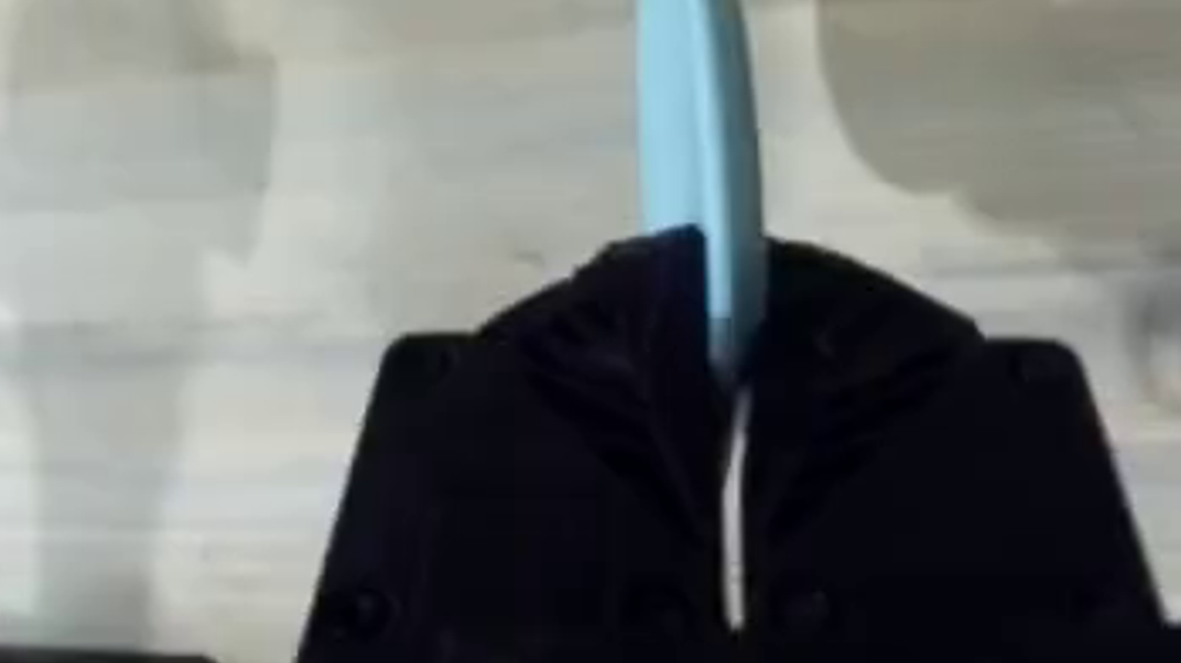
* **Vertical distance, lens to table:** 14.5 in
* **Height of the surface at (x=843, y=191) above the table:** 0.0 in
